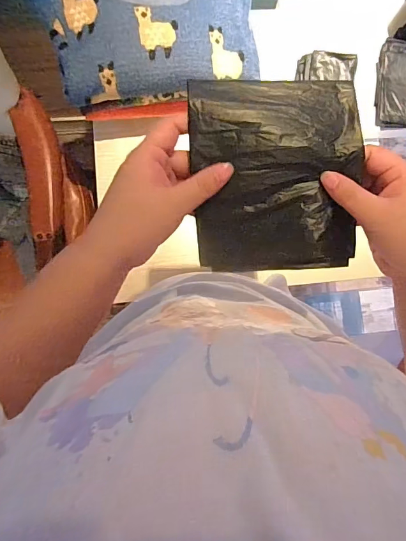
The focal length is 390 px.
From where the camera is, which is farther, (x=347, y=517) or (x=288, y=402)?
(x=288, y=402)

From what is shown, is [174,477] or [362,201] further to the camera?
[362,201]

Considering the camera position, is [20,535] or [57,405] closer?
[20,535]

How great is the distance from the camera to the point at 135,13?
1.928 ft

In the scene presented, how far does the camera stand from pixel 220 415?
232 mm

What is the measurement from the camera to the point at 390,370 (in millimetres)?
276

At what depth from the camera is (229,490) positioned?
0.683 ft

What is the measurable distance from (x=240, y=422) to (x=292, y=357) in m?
0.06

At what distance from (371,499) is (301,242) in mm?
189

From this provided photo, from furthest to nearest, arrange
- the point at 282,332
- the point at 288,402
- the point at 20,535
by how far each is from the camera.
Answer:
the point at 282,332 > the point at 288,402 > the point at 20,535

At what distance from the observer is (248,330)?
0.29m

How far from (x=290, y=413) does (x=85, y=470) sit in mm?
113

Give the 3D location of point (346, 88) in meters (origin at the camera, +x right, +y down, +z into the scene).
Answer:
(0.126, -0.160, 0.314)

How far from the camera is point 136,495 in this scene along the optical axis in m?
0.20

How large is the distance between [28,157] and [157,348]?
2.231ft

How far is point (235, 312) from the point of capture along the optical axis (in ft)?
1.13

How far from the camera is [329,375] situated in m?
0.25

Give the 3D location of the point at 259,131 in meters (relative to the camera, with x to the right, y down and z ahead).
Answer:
(0.048, -0.116, 0.307)

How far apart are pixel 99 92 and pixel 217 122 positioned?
39.7 cm

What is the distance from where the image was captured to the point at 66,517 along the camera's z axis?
7.73 inches

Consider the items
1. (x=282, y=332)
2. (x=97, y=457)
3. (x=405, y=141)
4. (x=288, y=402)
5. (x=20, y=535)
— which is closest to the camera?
(x=20, y=535)

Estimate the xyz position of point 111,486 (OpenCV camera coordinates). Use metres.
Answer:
(-0.043, 0.104, 0.206)

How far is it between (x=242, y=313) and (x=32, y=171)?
0.63 metres
